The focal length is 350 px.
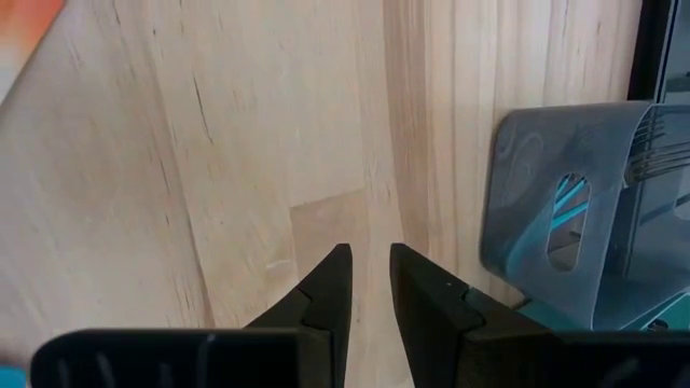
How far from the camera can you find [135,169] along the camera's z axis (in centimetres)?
14.0

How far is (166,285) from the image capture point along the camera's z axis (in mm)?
155

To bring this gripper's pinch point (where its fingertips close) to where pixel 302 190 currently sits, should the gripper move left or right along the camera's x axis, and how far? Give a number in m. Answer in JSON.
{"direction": "left", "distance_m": 0.031}

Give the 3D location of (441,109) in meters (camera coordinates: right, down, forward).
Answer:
(0.060, -0.053, 0.213)

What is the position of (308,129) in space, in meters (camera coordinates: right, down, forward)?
(-0.017, -0.033, 0.173)

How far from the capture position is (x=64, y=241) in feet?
0.44

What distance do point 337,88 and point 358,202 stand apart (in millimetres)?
62

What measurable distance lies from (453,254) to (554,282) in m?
0.06

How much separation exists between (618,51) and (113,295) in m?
0.40

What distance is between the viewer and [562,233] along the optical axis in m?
0.20

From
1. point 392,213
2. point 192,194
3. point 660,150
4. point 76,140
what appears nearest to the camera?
point 76,140

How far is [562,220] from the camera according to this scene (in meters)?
0.20

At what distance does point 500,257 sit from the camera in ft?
0.81

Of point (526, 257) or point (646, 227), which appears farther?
point (646, 227)

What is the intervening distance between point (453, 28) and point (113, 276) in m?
0.22

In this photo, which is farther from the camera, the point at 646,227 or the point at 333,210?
the point at 646,227

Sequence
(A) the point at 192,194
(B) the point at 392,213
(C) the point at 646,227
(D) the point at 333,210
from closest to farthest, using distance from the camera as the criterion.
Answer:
1. (A) the point at 192,194
2. (D) the point at 333,210
3. (B) the point at 392,213
4. (C) the point at 646,227

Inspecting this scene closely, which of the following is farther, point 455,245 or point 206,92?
point 455,245

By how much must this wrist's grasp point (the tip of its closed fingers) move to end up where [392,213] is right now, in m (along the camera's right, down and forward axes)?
(0.020, -0.008, 0.103)

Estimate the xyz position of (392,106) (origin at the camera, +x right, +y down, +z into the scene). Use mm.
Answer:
(28, -50, 195)

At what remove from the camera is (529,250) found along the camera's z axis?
0.22m

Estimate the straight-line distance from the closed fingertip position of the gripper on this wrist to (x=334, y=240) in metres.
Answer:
0.09

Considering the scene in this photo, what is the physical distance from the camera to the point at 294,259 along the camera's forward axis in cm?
18.5

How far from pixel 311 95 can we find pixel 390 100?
4.8 cm

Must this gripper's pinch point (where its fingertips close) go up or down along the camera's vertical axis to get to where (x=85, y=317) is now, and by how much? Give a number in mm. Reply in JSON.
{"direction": "down", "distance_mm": 31}

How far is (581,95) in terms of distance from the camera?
0.28 metres

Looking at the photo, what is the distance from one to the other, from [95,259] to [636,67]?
16.85 inches
